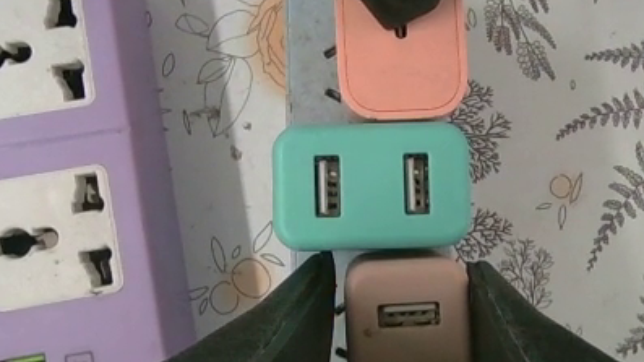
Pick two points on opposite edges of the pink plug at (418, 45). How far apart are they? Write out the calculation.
True span ≈ 2.7 cm
Edges: (335, 53), (465, 41)
Span in the image = √((465 - 335)² + (53 - 41)²) = 131 px
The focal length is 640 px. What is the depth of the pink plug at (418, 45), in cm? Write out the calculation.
Depth = focal length × true span / span in the image = 640 × 2.7 / 131 = 13.2 cm
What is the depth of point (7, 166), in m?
0.164
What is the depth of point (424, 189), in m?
0.129
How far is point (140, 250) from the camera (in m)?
0.166
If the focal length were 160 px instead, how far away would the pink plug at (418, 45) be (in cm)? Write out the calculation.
Depth = focal length × true span / span in the image = 160 × 2.7 / 131 = 3.3 cm
